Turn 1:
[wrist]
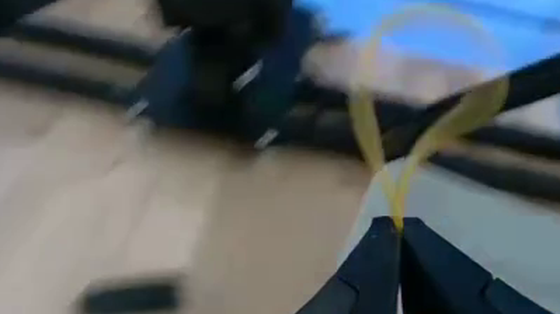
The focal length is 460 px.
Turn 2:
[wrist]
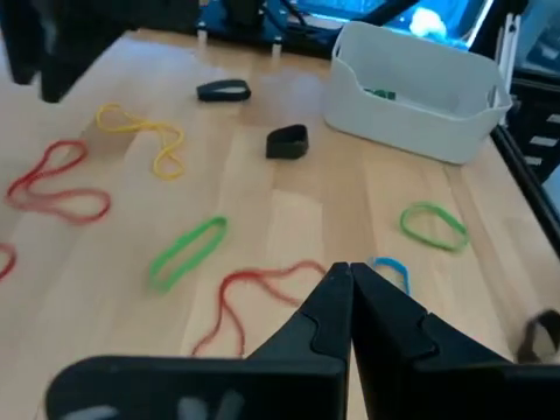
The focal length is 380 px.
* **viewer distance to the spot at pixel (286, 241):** 314 millimeters
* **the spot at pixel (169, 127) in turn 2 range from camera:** 399 millimeters
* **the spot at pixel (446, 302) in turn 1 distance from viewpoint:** 63 millimeters
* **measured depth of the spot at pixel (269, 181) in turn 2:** 363 millimeters
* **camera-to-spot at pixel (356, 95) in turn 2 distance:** 396 millimeters
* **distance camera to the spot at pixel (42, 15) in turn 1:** 467 millimeters
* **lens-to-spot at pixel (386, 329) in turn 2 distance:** 66 millimeters
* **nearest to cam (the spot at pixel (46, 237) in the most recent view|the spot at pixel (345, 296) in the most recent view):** the spot at pixel (345, 296) in the most recent view
